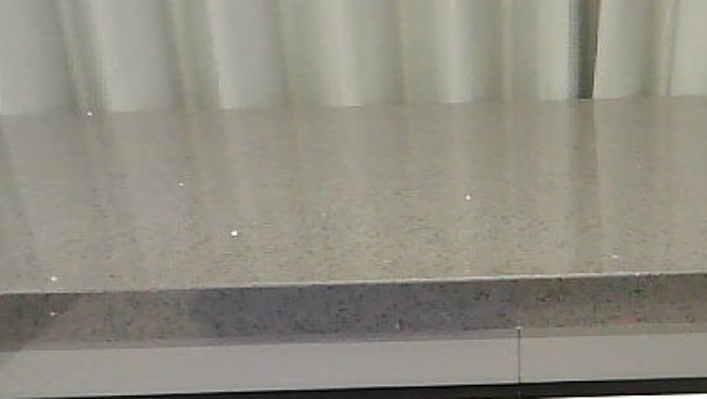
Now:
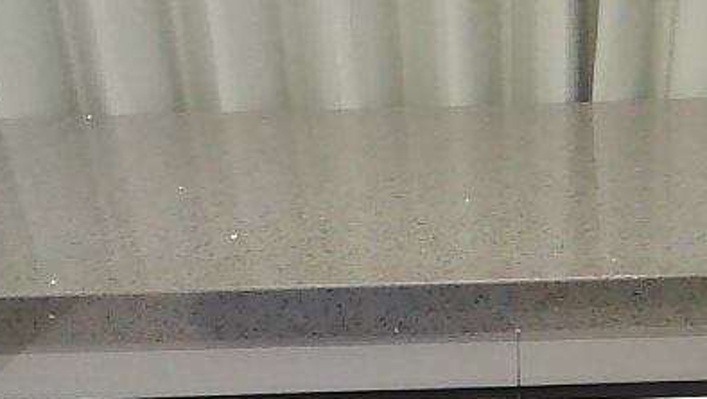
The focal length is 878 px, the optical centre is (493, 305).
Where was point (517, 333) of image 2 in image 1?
[518, 330]
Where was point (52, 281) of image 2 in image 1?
[53, 278]
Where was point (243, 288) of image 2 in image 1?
[243, 285]
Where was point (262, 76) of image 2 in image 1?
[263, 73]
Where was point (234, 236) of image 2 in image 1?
[234, 233]
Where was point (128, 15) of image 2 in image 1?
[128, 12]
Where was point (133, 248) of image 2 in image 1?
[133, 245]
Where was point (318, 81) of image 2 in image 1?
[319, 79]
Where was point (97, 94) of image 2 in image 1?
[98, 91]
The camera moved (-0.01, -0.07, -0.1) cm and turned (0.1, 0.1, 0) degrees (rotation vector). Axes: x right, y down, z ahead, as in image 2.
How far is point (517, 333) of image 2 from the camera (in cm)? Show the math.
Match in image 1: (518, 330)
Lens distortion: small
Without the rotation = (518, 330) rotated by (-0.1, -0.1, 0) degrees = (516, 332)
Shift in x = 516 − 517 = -1 px, too small to triangulate
Depth by eye ≈ 61.3 cm
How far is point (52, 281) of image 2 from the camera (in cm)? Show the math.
Match in image 1: (53, 278)
Lens distortion: small
Without the rotation = (53, 278) rotated by (-0.1, -0.1, 0) degrees = (51, 280)
Shift in x = 51 − 52 = -1 px, too small to triangulate
Depth by eye ≈ 62.7 cm
